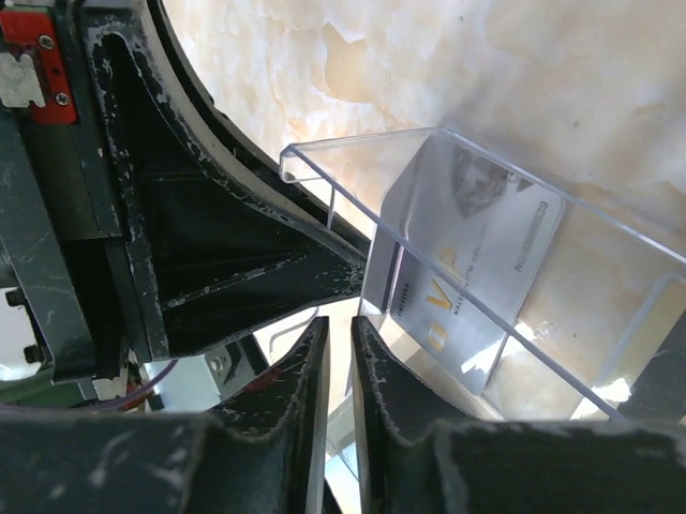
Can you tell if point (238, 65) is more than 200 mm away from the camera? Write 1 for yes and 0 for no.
1

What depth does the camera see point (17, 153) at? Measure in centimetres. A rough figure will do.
9 cm

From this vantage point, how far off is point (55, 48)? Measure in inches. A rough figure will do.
3 in

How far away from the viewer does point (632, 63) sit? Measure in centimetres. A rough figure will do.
11 cm

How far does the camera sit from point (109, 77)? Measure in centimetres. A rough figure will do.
9 cm

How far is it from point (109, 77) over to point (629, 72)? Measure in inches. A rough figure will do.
5 in

